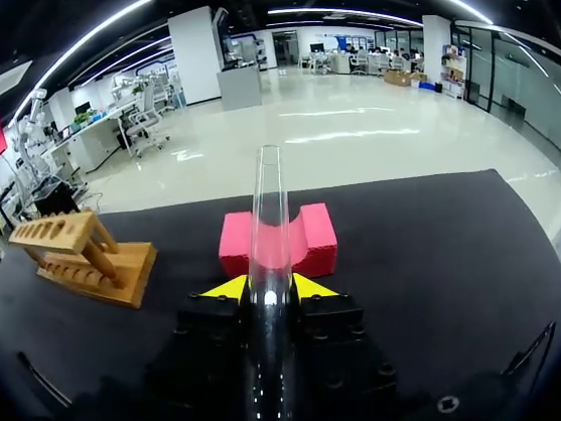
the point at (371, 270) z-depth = 0.15 metres
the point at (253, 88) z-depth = 3.14 metres
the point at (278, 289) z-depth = 0.11 metres
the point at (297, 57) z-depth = 5.01 metres
